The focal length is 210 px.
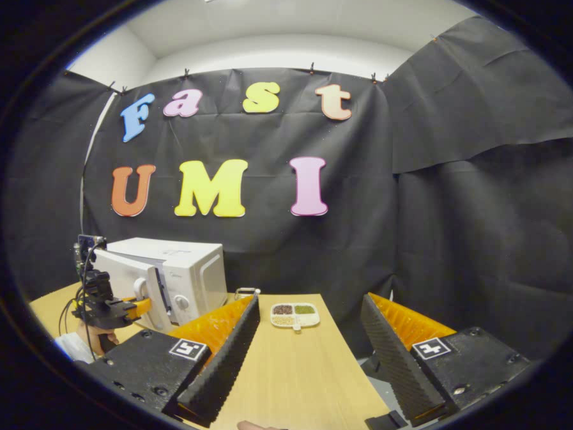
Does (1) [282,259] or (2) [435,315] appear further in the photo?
(1) [282,259]

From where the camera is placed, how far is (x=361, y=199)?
2.982ft

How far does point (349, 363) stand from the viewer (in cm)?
34.3

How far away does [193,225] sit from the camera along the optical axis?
917 mm

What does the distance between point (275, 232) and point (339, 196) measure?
0.350m

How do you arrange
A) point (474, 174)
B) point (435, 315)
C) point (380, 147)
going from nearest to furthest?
point (474, 174)
point (435, 315)
point (380, 147)

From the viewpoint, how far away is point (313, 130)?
3.077 feet

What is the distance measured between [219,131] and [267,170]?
0.363 m

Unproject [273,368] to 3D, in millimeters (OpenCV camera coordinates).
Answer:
(-42, 402, 345)

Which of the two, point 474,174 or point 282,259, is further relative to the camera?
point 282,259

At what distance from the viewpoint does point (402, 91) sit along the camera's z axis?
750 mm

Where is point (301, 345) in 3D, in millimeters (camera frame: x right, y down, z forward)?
(31, 398, 444)

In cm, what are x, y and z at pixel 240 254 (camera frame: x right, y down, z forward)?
(-21.4, 20.5, 91.2)

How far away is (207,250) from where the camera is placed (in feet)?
2.118

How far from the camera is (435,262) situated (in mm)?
586

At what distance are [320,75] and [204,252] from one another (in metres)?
1.247

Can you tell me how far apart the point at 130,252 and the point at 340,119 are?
1130 millimetres

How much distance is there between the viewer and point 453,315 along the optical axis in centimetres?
43.6

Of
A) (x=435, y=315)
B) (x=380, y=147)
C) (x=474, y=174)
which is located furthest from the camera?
(x=380, y=147)

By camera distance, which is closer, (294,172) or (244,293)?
(244,293)

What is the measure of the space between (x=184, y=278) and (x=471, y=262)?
827mm

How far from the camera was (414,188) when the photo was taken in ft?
2.427

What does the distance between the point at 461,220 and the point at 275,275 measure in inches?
31.92
